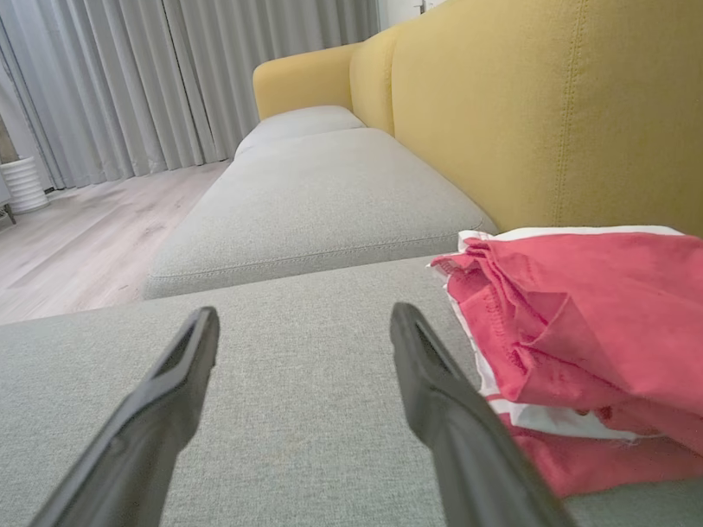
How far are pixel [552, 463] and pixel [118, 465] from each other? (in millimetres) About 193 millimetres apart.
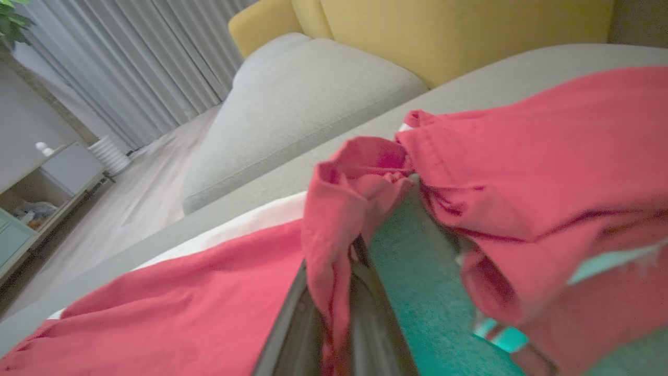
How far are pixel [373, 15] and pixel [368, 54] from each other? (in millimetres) About 97 millimetres apart.
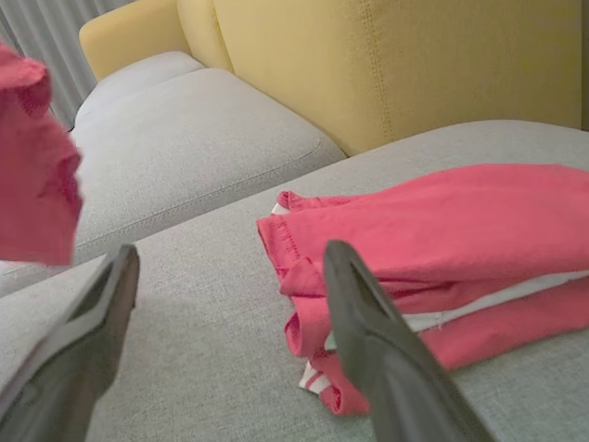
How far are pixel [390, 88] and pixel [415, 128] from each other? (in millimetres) About 63 millimetres apart.
